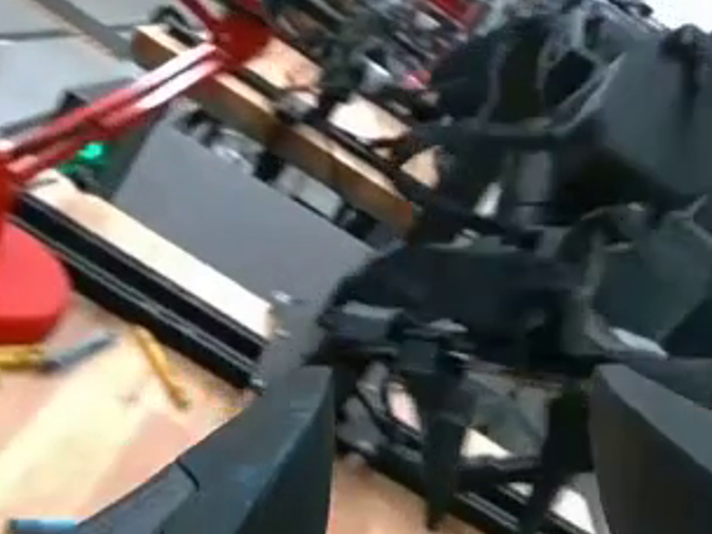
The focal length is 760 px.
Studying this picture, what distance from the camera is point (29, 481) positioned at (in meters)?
0.469

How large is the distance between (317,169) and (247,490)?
1.605m

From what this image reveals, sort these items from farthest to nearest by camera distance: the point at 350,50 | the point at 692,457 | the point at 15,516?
the point at 350,50
the point at 15,516
the point at 692,457

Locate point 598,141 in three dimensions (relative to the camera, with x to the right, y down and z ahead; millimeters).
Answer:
(96, -50, 296)

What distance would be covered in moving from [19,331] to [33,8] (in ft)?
14.166

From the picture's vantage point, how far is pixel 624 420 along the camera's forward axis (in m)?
0.090

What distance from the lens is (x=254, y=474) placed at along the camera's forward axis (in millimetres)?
73

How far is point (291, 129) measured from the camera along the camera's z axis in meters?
1.643

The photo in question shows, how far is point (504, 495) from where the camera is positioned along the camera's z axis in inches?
29.26

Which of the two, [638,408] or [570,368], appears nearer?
[638,408]

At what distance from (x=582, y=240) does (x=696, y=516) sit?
27.6 cm

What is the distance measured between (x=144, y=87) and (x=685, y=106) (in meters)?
0.414

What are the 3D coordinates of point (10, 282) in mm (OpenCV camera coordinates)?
(-256, 11, 577)

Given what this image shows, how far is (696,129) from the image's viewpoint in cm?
29.8

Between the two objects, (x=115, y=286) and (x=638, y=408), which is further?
(x=115, y=286)

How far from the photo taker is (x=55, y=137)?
570 mm

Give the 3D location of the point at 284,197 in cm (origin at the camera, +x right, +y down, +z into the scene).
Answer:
(-14.9, -14.7, 163.2)

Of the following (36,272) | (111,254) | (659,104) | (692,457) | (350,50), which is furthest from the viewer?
(350,50)

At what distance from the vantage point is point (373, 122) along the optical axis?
192.8cm

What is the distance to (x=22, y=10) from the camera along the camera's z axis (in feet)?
13.541

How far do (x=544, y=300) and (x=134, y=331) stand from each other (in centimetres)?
42.9

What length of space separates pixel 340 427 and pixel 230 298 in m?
0.203

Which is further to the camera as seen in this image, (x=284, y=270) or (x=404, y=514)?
(x=284, y=270)
